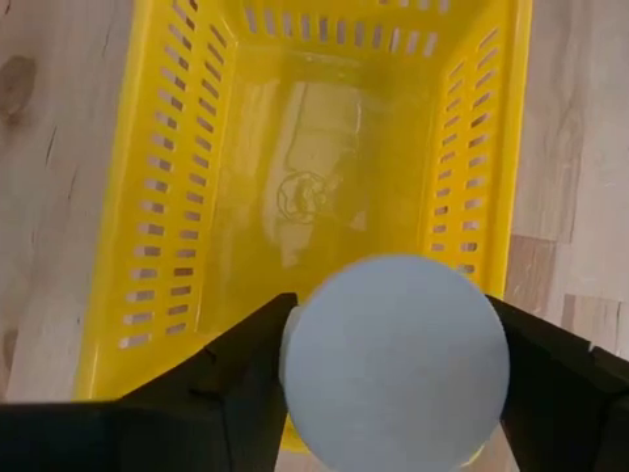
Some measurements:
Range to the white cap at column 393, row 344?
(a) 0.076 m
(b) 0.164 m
(a)
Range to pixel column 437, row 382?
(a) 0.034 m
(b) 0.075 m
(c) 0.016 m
(b)
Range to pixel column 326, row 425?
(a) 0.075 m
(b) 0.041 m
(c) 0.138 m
(a)
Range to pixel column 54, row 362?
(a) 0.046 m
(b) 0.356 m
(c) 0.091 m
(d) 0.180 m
(d)
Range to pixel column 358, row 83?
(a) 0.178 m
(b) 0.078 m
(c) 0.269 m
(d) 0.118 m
(a)
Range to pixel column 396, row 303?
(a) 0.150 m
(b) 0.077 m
(b)
